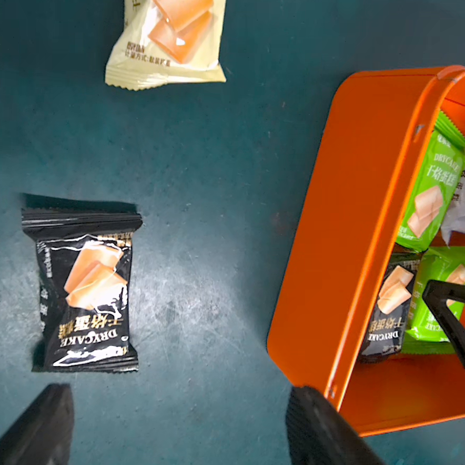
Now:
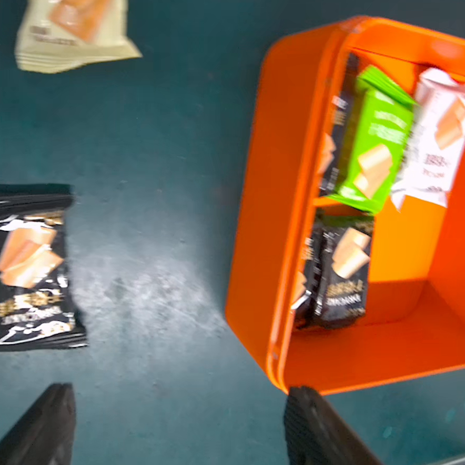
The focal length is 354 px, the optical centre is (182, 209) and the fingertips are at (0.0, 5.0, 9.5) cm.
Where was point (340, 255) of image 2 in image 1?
[385, 292]
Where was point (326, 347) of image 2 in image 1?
[364, 382]
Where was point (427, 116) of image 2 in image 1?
out of view
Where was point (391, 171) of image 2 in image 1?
[440, 211]
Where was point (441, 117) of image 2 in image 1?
out of view
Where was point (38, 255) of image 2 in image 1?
[103, 277]
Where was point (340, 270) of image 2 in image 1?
[384, 306]
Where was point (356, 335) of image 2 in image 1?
[388, 369]
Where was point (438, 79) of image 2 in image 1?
out of view
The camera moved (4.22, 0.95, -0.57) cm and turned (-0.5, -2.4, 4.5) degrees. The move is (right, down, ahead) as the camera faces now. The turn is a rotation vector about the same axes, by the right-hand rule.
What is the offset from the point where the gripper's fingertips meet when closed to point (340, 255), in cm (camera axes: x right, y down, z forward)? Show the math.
Match in image 1: (385, 292)
Lens distortion: small
Without the rotation = (385, 292) rotated by (0.5, 2.4, -4.5) degrees = (411, 274)
Shift in x = 411 − 340 = 71 px
Pixels from centre = 411 − 182 = 229 px
Depth = (focal length × move right − pixels from centre × move ahead) ÷ shift = (354 × 4.22 − 229 × (-0.57)) ÷ 71 = (1493.88 − (-130.53)) ÷ 71 = 1624.41 ÷ 71 = 22.9 cm
Right of the camera ≈ 10.2 cm
Down from the camera ≈ 2.8 cm
Offset = (right, down, depth) − fingertips = (10.2, 2.8, 22.9) − (0.0, 5.0, 9.5) = (10.2, -2.2, 13.4) cm
Between the fingers? no
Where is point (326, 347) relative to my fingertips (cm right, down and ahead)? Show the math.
Match in image 1: (364, 382)
Lens distortion: small
Without the rotation = (364, 382) rotated by (0.5, 2.4, -4.5) degrees = (396, 367)
Shift in x = 396 − 326 = 70 px
Pixels from centre = 396 − 182 = 214 px
Depth = (focal length × move right − pixels from centre × move ahead) ÷ shift = (354 × 4.22 − 214 × (-0.57)) ÷ 70 = (1493.88 − (-121.98)) ÷ 70 = 1615.86 ÷ 70 = 23.1 cm
Right of the camera ≈ 9.3 cm
Down from the camera ≈ 8.4 cm
Offset = (right, down, depth) − fingertips = (9.3, 8.4, 23.1) − (0.0, 5.0, 9.5) = (9.3, 3.4, 13.6) cm
Between the fingers? no
